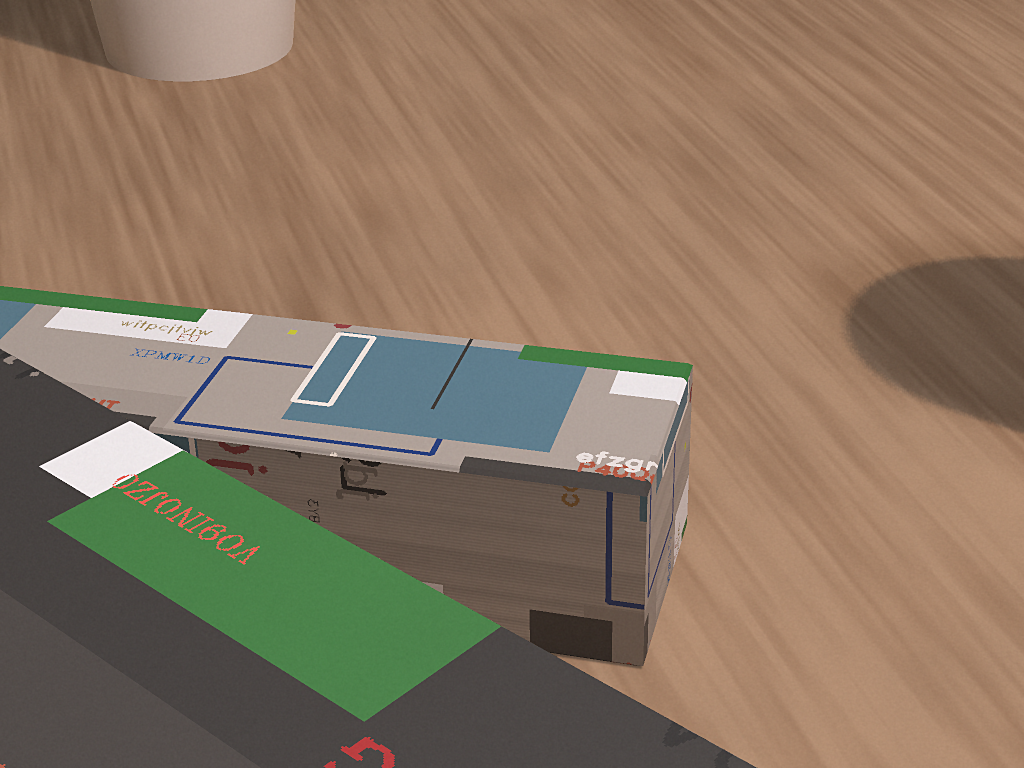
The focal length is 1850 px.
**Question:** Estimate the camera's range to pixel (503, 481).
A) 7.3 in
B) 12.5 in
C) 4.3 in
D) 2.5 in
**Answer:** B

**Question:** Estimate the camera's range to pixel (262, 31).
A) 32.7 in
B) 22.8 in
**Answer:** B

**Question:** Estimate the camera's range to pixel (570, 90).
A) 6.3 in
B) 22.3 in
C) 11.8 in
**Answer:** B

